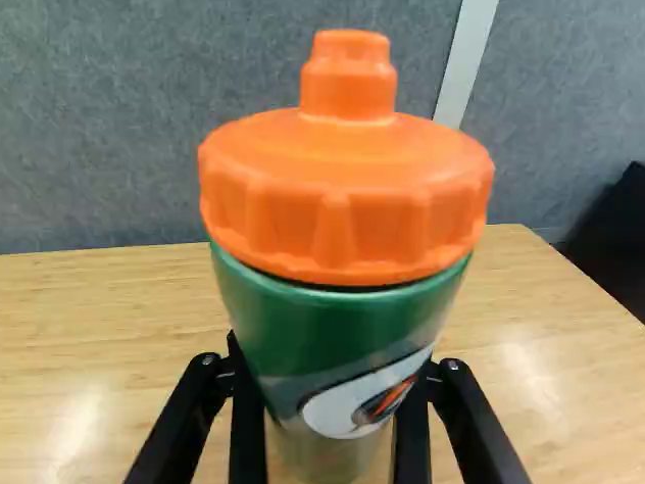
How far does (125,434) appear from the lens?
17.2cm

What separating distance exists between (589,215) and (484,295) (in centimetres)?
38.7

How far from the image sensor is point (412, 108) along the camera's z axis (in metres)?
0.307

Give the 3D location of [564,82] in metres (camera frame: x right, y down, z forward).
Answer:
(0.316, -0.209, 0.303)

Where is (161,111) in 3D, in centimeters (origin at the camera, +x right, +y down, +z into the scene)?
(-17.8, -14.4, 27.6)

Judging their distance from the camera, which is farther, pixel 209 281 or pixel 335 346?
pixel 209 281

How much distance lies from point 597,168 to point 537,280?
0.905 feet

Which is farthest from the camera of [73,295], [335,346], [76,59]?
[73,295]

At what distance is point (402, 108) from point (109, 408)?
419 mm

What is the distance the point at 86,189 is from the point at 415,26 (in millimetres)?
435

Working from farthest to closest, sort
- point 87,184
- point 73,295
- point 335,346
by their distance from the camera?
1. point 87,184
2. point 73,295
3. point 335,346

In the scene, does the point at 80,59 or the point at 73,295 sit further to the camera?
the point at 73,295

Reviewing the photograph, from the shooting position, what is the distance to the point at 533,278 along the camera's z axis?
30.1 centimetres

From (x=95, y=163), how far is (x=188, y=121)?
130 mm

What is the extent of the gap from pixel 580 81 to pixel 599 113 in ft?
0.244

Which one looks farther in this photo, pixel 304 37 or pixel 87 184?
pixel 87 184

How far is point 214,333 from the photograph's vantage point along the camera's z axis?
0.240 m

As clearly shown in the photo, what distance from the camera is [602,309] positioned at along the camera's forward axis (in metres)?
0.260

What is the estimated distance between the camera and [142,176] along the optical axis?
0.314m

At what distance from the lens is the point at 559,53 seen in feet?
0.927

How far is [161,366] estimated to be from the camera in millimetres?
213

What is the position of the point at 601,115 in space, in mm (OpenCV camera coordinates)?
(409, -186, 334)

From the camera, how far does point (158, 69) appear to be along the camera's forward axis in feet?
0.834
